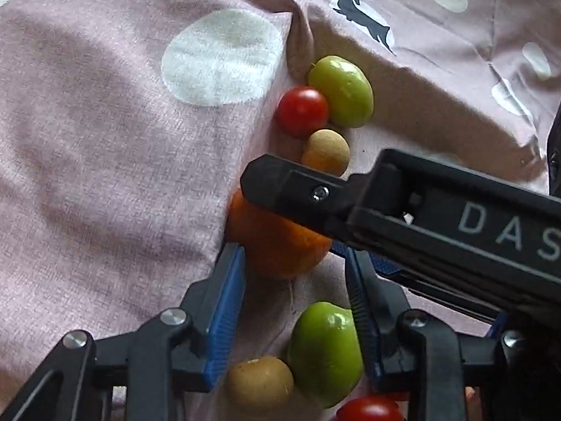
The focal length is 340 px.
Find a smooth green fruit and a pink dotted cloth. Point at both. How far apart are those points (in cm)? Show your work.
Smooth green fruit: pixel (342, 82), depth ≈ 18.8 cm
Pink dotted cloth: pixel (68, 100), depth ≈ 13.6 cm
Difference across the image ≈ 13.8 cm
Depth difference = 18.8 - 13.6 = 5.2 cm
Straight-line distance = √(difference across the image² + depth difference²) = √(13.8² + 5.2²) = 14.7 cm
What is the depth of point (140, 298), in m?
0.101
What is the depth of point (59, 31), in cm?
14.5
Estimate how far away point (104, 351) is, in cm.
6.5
